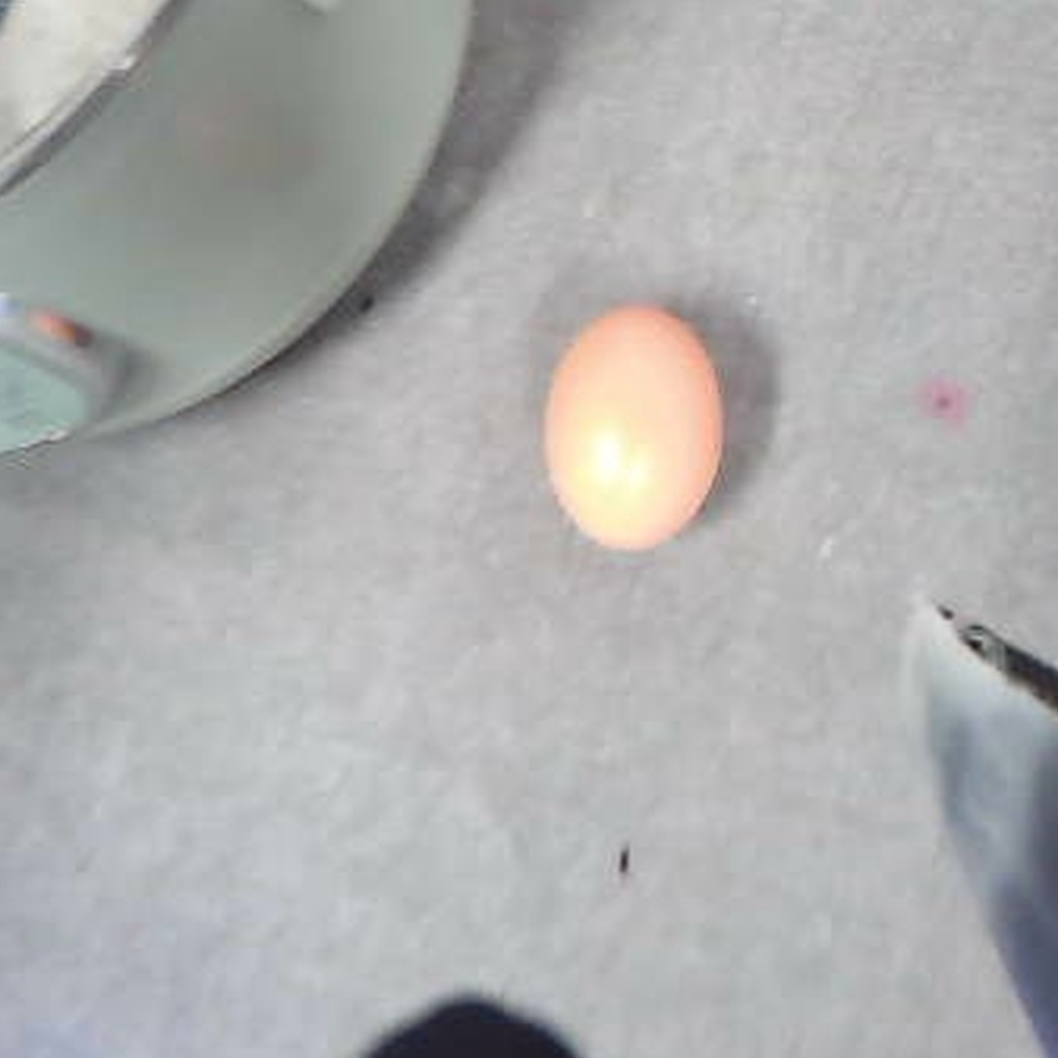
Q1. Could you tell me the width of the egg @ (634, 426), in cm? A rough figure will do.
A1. 4 cm.

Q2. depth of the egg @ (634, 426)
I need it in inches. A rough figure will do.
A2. 13 in.

